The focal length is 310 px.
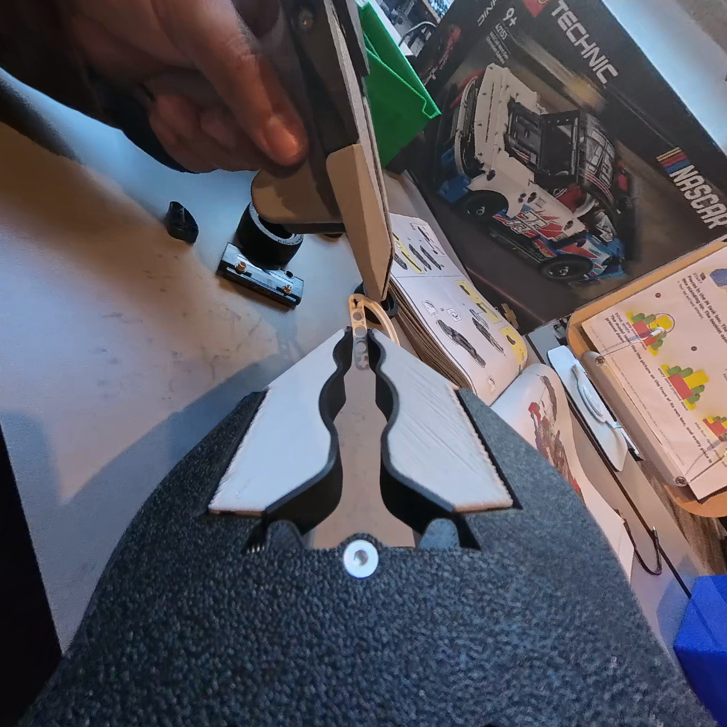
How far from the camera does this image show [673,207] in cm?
32.1

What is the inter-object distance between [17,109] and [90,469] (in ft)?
0.652

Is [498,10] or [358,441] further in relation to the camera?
[498,10]

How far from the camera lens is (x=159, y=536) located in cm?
5.8

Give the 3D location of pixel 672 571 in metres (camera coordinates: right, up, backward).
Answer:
(0.459, -0.309, -0.453)

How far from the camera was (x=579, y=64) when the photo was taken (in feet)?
1.154

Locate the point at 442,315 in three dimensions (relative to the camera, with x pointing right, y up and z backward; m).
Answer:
(0.080, 0.048, -0.309)

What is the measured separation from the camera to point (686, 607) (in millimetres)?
422

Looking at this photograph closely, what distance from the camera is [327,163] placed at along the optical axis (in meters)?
0.120

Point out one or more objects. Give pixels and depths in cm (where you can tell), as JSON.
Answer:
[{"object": "tube", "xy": [383, 320]}, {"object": "black block", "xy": [263, 259], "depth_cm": 21.7}, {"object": "green bin", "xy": [393, 98], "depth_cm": 32.9}]

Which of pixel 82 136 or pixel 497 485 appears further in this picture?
pixel 82 136

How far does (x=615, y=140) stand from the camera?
0.344m

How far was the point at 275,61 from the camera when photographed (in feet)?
0.382

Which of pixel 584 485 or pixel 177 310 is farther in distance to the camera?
pixel 584 485

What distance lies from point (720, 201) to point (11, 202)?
54.3 cm

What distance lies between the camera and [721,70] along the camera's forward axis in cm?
398.1

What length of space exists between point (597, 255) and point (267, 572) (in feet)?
1.541

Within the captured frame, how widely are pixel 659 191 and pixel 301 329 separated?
1.343ft
